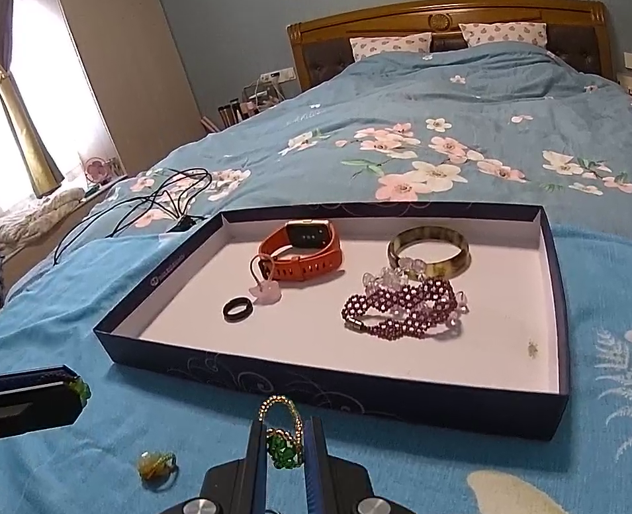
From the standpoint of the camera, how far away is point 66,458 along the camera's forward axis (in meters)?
0.197

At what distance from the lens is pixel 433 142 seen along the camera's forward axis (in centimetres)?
78.5

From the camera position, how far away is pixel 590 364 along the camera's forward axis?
181 millimetres

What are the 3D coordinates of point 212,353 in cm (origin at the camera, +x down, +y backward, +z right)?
(5.2, -21.1, -5.6)

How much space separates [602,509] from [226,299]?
0.939 feet

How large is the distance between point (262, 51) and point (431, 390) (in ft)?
8.977

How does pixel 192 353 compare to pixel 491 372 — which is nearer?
pixel 491 372

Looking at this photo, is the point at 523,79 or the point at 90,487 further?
the point at 523,79

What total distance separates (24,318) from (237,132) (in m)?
1.074

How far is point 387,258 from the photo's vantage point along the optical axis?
1.027ft

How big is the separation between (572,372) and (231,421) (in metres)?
0.189

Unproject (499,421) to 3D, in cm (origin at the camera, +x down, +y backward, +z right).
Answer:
(6.9, -15.6, 8.3)

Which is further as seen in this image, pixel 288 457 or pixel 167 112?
pixel 167 112

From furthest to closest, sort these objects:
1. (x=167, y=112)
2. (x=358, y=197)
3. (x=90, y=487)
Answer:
(x=167, y=112), (x=358, y=197), (x=90, y=487)

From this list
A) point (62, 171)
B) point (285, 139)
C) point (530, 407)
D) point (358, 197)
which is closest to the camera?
point (530, 407)

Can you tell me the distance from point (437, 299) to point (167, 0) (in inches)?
124.94

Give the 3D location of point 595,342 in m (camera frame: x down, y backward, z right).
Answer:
(0.040, -0.193, 0.165)

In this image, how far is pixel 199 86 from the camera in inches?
110.18

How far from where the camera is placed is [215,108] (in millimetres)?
2860

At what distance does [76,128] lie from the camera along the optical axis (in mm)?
2287

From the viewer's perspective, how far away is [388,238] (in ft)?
1.107

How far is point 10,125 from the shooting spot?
1950 millimetres

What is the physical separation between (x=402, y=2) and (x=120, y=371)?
7.690 ft
